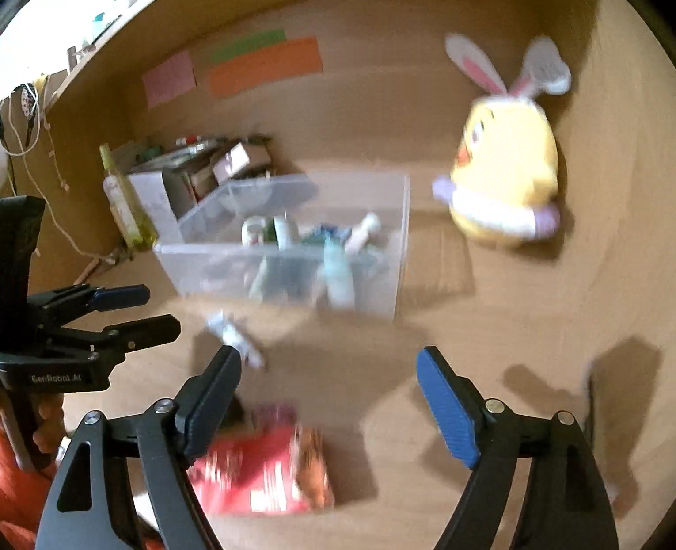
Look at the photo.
Please give distance of the surface at 118,372 from the surface at 324,370.
Answer: 234 millimeters
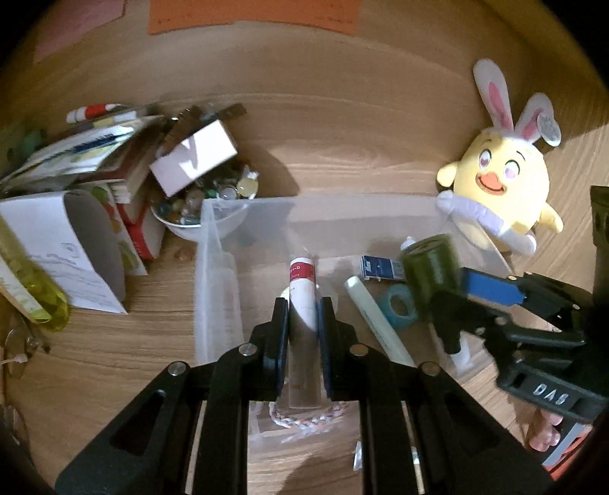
Please give distance of the surface at 134,203 from the surface at 410,356.
Answer: 271 millimeters
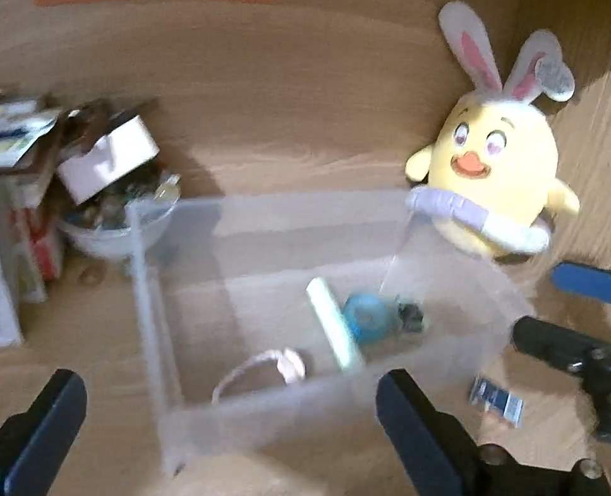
Please give distance of the surface at 514,19 from the surface at 251,460.
Answer: 552 millimeters
